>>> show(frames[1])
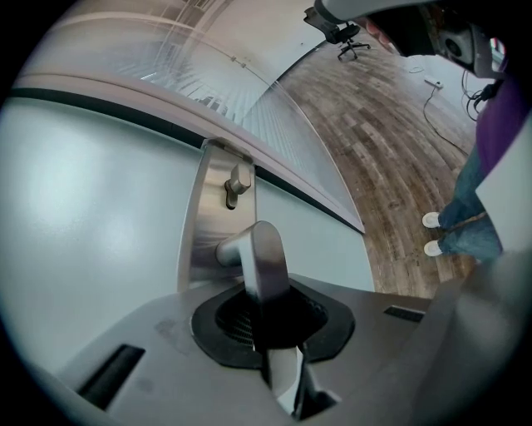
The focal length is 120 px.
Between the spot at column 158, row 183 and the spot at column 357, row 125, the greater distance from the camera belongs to the spot at column 357, row 125.
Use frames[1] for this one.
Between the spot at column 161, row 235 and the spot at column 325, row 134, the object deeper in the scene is the spot at column 325, row 134.
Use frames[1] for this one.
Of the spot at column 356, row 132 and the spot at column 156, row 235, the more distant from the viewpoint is the spot at column 356, row 132.
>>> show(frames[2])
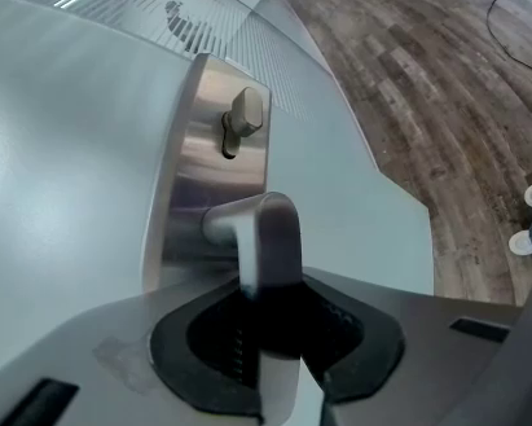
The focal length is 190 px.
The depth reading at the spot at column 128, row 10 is 0.269 meters.
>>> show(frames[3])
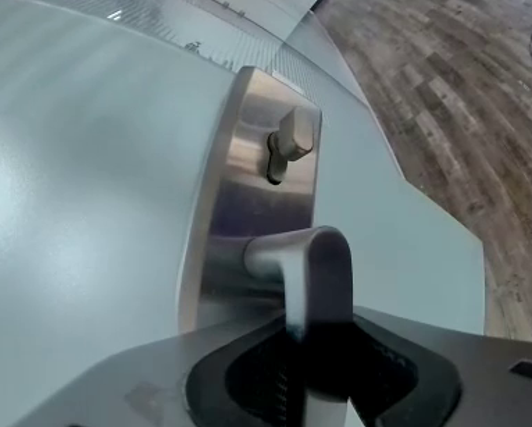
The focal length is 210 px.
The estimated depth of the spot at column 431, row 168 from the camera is 0.858 meters.
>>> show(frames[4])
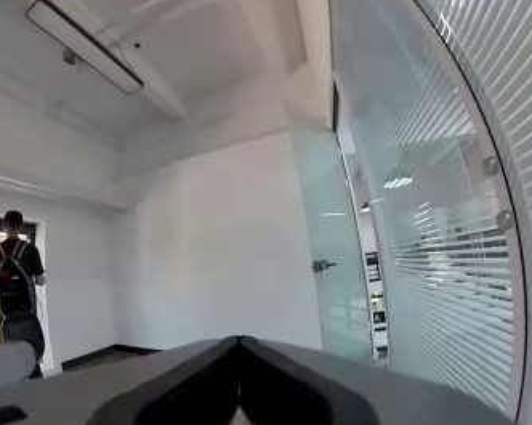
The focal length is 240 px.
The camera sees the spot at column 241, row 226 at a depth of 2.643 meters.
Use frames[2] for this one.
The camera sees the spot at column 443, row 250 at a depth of 0.701 meters.
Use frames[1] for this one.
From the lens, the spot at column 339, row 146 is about 1.086 meters away.
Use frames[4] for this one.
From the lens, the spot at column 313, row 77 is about 2.850 meters away.
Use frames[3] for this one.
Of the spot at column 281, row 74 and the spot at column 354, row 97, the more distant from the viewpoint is the spot at column 354, row 97.
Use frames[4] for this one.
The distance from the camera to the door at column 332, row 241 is 1.832 meters.
